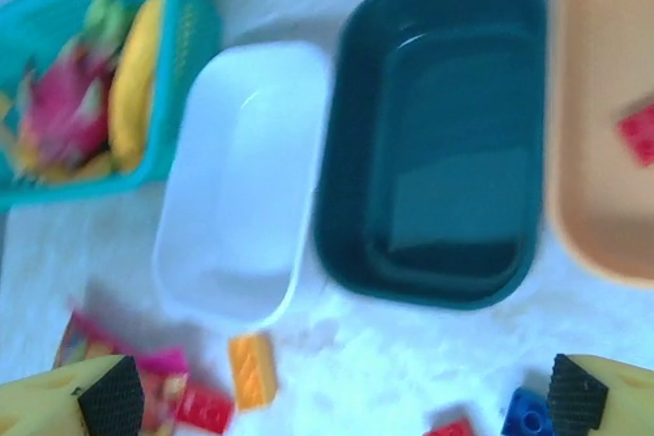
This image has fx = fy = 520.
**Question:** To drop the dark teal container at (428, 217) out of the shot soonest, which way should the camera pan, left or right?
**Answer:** left

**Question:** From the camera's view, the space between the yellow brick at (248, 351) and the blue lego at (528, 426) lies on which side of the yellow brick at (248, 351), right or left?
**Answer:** right

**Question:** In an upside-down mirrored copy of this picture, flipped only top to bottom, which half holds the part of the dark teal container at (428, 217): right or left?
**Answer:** right

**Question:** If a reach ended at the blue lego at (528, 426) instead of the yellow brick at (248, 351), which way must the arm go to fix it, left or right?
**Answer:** left

